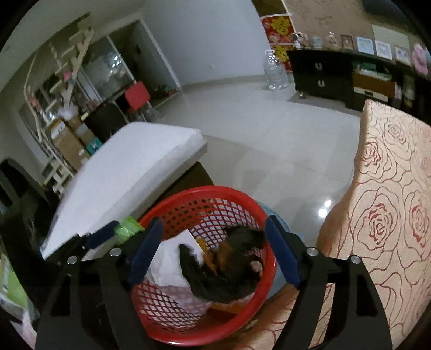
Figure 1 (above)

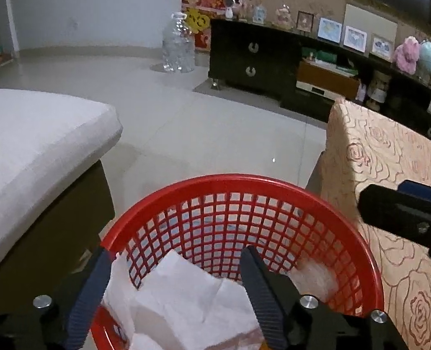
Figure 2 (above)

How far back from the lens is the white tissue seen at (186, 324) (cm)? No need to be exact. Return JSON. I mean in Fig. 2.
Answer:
{"value_cm": 16}
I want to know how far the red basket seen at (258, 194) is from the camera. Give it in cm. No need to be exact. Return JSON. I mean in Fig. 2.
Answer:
{"value_cm": 25}
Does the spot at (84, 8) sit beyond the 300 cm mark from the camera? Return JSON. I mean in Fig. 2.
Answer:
{"value": false}
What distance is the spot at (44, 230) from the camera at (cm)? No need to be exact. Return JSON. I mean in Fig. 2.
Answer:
{"value_cm": 34}
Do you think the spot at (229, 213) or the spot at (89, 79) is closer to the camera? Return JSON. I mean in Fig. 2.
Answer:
{"value": "spot at (229, 213)"}
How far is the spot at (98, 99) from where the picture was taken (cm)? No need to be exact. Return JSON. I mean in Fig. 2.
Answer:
{"value_cm": 136}
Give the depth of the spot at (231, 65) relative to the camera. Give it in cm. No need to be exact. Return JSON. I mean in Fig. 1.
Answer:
{"value_cm": 193}
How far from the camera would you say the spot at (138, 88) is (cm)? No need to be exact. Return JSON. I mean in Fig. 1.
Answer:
{"value_cm": 189}
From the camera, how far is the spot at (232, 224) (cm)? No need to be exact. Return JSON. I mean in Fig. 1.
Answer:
{"value_cm": 25}
